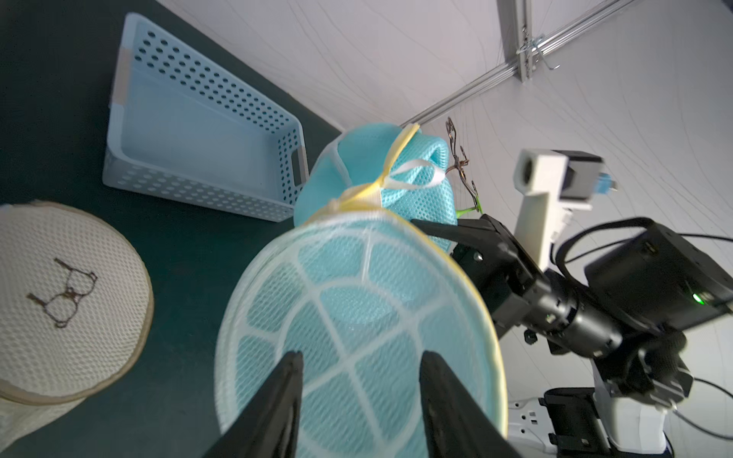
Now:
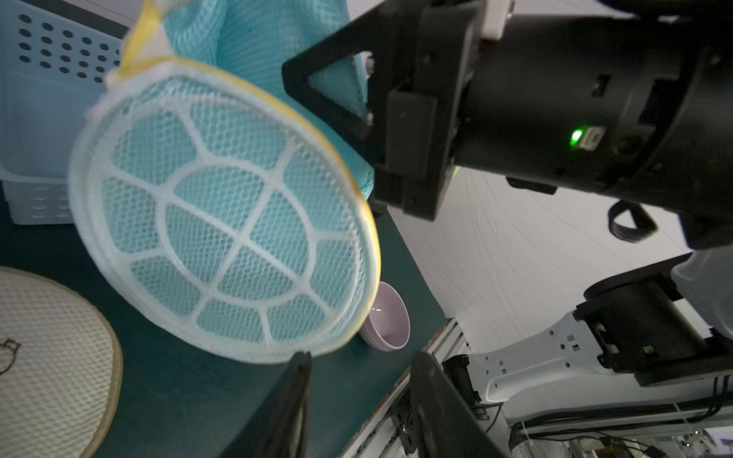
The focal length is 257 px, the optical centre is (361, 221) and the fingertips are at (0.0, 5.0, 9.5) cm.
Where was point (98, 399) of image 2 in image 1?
[133, 334]
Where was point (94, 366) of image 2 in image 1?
[135, 308]
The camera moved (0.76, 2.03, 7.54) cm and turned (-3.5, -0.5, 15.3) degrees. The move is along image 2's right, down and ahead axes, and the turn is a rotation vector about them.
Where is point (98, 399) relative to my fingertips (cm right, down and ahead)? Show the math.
In image 1: (133, 334)
Lens distortion: small
Without the rotation = (133, 334) rotated by (3.5, 0.5, -15.3) degrees = (178, 368)
Parallax in x = 178 - 98 = 80 px
Pixels from centre = 178 - 361 = -183 px
Depth = (focal length × move right - pixels from centre × move ahead) / parallax = (257 × 0.76 - (-183) × 7.54) / 80 = (195.32 - (-1379.82)) / 80 = 1575.14 / 80 = 19.7 cm
Right of the camera ≈ -20.2 cm
Down from the camera ≈ 12.8 cm
Offset = (right, down, depth) - fingertips = (-20.2, 12.8, 19.7) - (0.0, 5.0, 9.5) = (-20.2, 7.8, 10.2) cm
Would closing now pinch that exact spot? no
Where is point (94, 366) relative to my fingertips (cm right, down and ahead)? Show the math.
In image 1: (135, 308)
Lens distortion: small
Without the rotation = (135, 308) rotated by (3.5, 0.5, -15.3) degrees = (172, 344)
Parallax in x = 172 - 94 = 78 px
Pixels from centre = 172 - 361 = -189 px
Depth = (focal length × move right - pixels from centre × move ahead) / parallax = (257 × 0.76 - (-189) × 7.54) / 78 = (195.32 - (-1425.06)) / 78 = 1620.38 / 78 = 20.8 cm
Right of the camera ≈ -21.7 cm
Down from the camera ≈ 11.0 cm
Offset = (right, down, depth) - fingertips = (-21.7, 11.0, 20.8) - (0.0, 5.0, 9.5) = (-21.7, 6.0, 11.3) cm
Would closing now pinch that exact spot? no
